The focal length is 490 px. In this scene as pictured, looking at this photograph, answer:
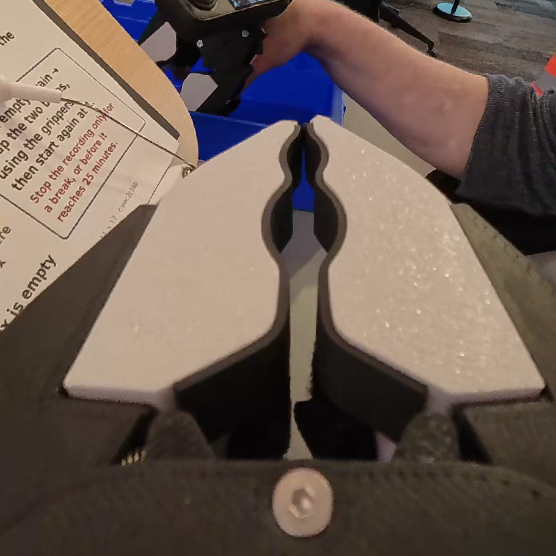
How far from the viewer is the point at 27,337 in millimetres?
75

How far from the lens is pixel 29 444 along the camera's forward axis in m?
0.065

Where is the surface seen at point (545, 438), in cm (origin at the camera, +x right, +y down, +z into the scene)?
(3.2, 1.8, 6.2)

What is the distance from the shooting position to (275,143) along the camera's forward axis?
0.356 ft

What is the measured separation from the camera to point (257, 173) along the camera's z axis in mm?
101

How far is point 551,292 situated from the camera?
3.01 inches

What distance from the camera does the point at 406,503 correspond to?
55 mm

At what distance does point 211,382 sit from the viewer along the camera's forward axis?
0.070m

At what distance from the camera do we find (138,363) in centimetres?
7.2

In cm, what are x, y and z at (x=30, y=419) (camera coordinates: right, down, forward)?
(-3.0, 1.6, 6.7)

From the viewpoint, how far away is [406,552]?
2.05 inches
